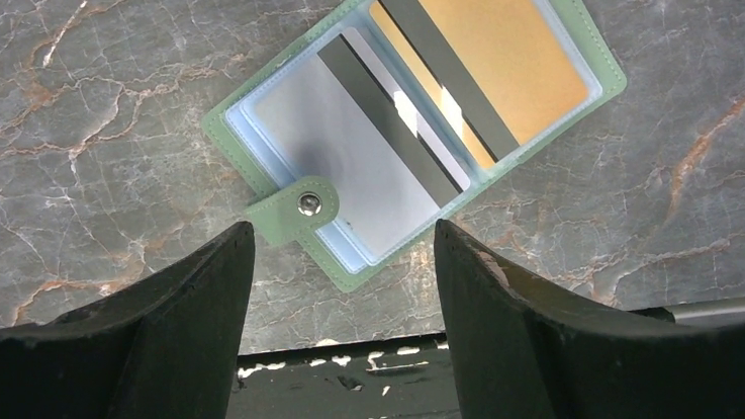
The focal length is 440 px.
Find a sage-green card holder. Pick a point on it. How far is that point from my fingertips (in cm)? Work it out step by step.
Where the fingertips would meet: at (341, 232), depth: about 14.9 cm
Sage-green card holder: at (455, 65), depth: about 18.0 cm
Ahead = object depth - fingertip depth = 18.0 - 14.9 = 3.1 cm
Right of the fingertips: about 4.6 cm
Down from the fingertips: about -6.5 cm
Total distance = sqrt(ahead^2 + right^2 + down^2) = sqrt(3.1^2 + 4.6^2 + (-6.5)^2) = 8.5 cm
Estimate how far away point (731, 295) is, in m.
0.223
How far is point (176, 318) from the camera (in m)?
0.082
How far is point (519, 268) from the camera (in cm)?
10.1
